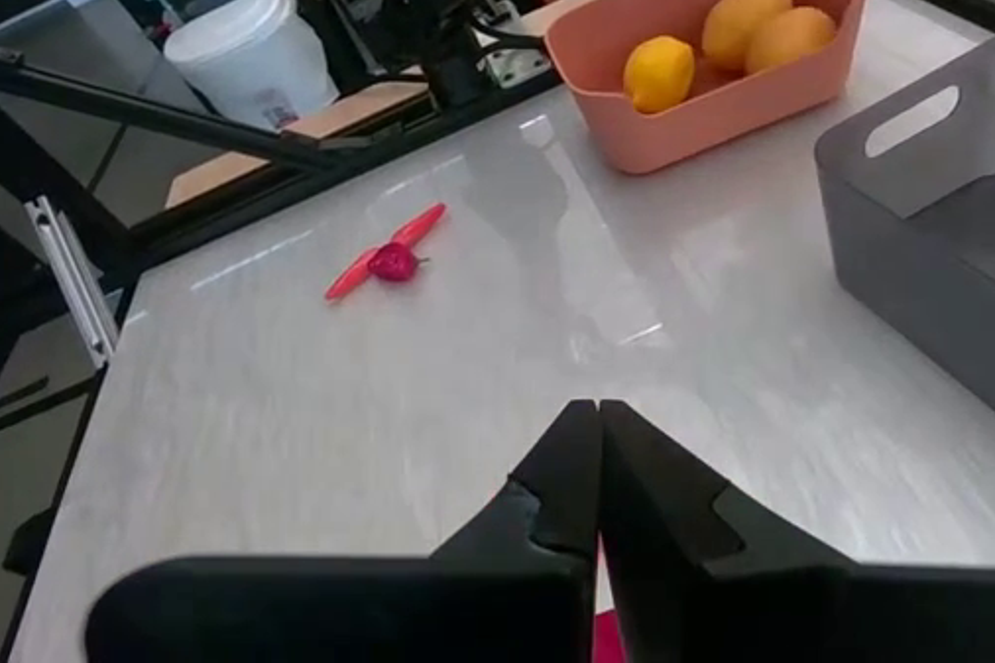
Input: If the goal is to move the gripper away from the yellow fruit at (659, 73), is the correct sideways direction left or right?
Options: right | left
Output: left
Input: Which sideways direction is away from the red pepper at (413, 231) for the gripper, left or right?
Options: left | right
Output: right
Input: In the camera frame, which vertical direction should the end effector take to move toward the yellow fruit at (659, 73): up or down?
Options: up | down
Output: up
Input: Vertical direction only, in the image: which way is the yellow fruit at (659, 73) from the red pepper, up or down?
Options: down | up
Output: up
